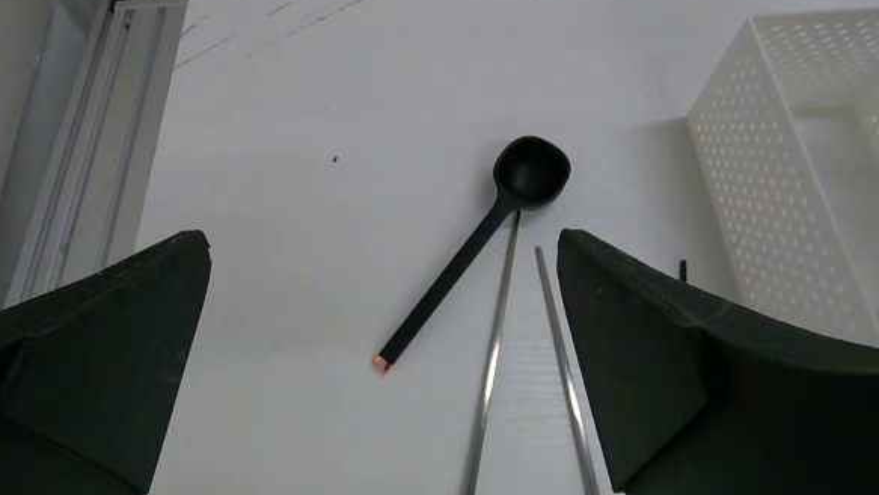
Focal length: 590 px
How far left or right of the fingertips is the black spoon at (532, 169) (cm)? Just the number. Count right as positive. -> 9.4
Which way is the perforated basket at (783, 121) from the fingertips, left or right, and how far (cm)? Just the number. Use signs: + is right. -> 20.8
What forward advance puts the fingertips level with the black spoon at (532, 169) (cm)? Just the number. -> 16.8
